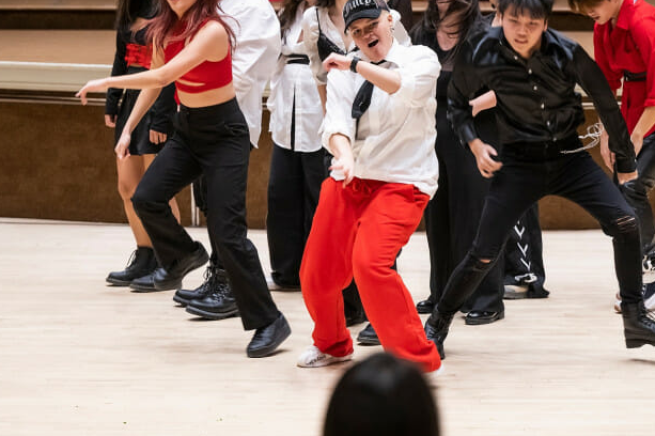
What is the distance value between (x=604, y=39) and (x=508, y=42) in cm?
127

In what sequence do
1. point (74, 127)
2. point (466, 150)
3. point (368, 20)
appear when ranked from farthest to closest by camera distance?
point (74, 127) > point (466, 150) > point (368, 20)

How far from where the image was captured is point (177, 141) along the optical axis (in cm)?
863

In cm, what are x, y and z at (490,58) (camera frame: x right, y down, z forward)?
(53, -51, 792)

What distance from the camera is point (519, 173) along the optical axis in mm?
7939

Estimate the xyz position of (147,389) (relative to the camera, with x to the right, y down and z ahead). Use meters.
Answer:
(-0.56, 0.54, 7.73)

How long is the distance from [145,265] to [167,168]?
1540 mm

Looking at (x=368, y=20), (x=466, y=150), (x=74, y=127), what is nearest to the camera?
(x=368, y=20)

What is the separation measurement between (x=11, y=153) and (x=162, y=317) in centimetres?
337

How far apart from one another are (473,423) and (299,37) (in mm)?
2775

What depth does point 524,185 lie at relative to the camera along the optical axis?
793 centimetres

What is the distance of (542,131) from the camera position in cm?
788

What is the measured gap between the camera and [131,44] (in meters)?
9.69

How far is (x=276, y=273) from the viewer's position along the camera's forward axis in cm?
1016

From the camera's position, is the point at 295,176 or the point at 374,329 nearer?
the point at 374,329

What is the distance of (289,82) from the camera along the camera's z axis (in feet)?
32.0

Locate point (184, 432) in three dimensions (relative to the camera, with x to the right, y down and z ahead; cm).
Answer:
(-41, 61, 700)

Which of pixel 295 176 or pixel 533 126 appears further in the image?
pixel 295 176

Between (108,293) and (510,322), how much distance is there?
176cm

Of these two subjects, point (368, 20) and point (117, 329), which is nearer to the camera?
point (368, 20)

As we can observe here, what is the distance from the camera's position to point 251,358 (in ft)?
27.4

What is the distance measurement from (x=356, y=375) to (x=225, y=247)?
17.0 feet

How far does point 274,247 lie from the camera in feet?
33.1
